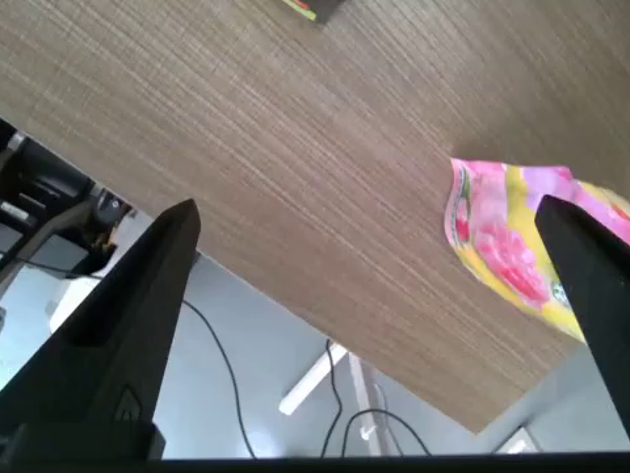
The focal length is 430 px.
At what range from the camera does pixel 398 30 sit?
0.254 meters

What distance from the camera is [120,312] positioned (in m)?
0.087

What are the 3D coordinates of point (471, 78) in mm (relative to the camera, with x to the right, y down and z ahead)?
(100, -101, 268)

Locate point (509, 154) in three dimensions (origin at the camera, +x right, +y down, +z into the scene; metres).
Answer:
(0.135, -0.057, 0.291)

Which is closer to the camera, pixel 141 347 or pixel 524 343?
pixel 141 347

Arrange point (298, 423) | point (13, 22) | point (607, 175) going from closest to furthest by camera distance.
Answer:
point (13, 22)
point (607, 175)
point (298, 423)

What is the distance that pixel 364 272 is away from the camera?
30.2 cm

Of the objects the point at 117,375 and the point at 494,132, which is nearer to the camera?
the point at 117,375

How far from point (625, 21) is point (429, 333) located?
0.795 ft

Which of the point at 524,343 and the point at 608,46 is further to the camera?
the point at 524,343

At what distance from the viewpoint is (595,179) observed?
303mm

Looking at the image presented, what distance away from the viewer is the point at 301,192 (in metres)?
0.284

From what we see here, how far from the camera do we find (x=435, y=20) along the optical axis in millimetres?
253

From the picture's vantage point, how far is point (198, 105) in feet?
0.851

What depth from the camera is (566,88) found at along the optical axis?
27.4 cm

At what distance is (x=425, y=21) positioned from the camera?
9.96 inches

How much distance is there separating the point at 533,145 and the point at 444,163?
0.065 m

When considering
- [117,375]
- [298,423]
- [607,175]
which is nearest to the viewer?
[117,375]

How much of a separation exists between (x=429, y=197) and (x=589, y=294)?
0.201 meters

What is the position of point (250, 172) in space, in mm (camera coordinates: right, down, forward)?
(-41, -41, 277)

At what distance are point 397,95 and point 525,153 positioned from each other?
102mm

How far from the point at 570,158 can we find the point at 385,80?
5.78 inches

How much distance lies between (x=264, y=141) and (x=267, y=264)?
0.083m
